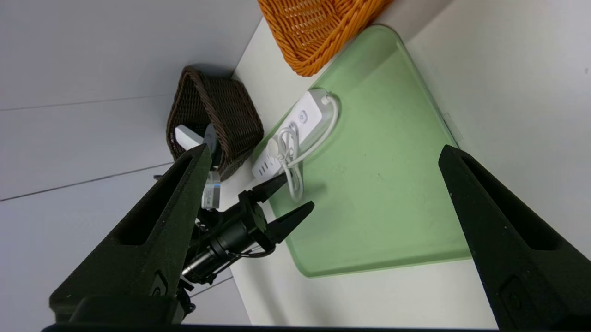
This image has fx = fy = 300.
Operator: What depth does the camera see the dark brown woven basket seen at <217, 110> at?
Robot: Approximately 50.4 cm
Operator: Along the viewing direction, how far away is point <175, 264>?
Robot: Approximately 9.2 cm
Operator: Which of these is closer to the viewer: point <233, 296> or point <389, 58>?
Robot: Point <389, 58>
